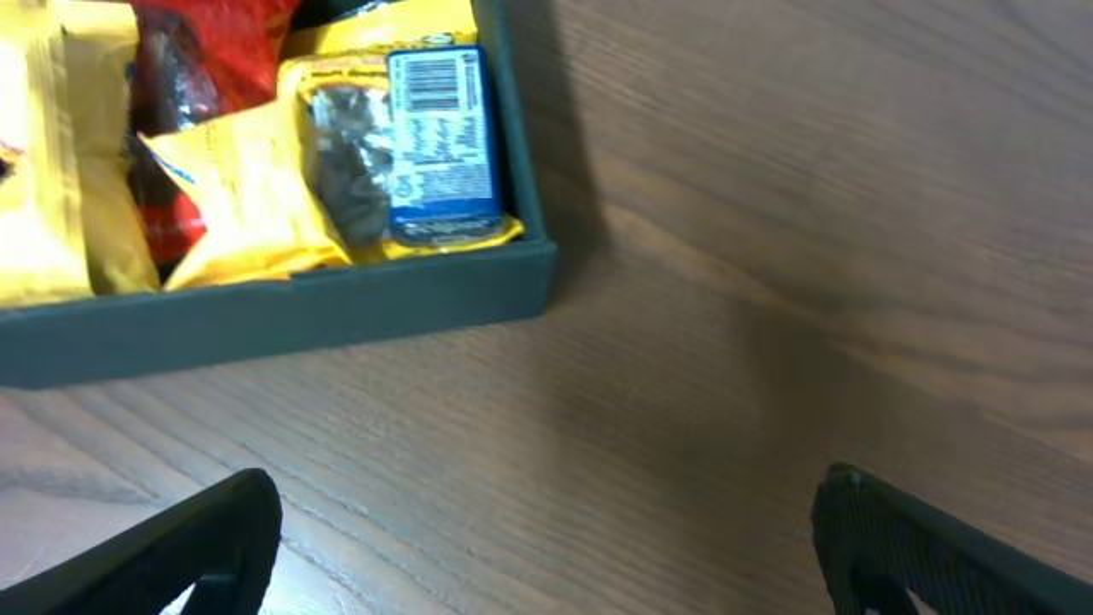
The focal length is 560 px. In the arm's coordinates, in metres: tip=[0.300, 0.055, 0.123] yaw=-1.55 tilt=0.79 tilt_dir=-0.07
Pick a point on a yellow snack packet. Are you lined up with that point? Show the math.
Yellow snack packet: at (43, 262)
Going straight down, the gripper lands at: (511, 510)
Error right in the picture ≈ -0.148 m
Error up in the picture ≈ 0.069 m
Picture right, in the arm's axes = (cos(yaw), sin(yaw)) = (cos(-1.55), sin(-1.55)) = (0.021, -1.000)
Picture up, in the arm's axes = (-sin(yaw), cos(yaw)) = (1.000, 0.021)
Move = error right * picture right + error up * picture up = -0.148 * (0.021, -1.000) + 0.069 * (1.000, 0.021) = (0.066, 0.149) m
Goal = tip + move = (0.300, 0.055) + (0.066, 0.149) = (0.366, 0.204) m
Length of the move = sqrt(0.066^2 + 0.149^2) = 0.163 m
Lined up (within 0.02 m)? 0.163 >= 0.02, so no
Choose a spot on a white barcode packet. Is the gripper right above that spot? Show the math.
White barcode packet: at (446, 193)
Going straight down, the gripper lands at: (511, 510)
Error right in the picture ≈ -0.028 m
Error up in the picture ≈ 0.104 m
Picture right, in the arm's axes = (cos(yaw), sin(yaw)) = (cos(-1.55), sin(-1.55)) = (0.021, -1.000)
Picture up, in the arm's axes = (-sin(yaw), cos(yaw)) = (1.000, 0.021)
Move = error right * picture right + error up * picture up = -0.028 * (0.021, -1.000) + 0.104 * (1.000, 0.021) = (0.103, 0.030) m
Goal = tip + move = (0.300, 0.055) + (0.103, 0.030) = (0.403, 0.085) m
Length of the move = sqrt(0.103^2 + 0.030^2) = 0.107 m
Lined up (within 0.02 m)? 0.107 >= 0.02, so no
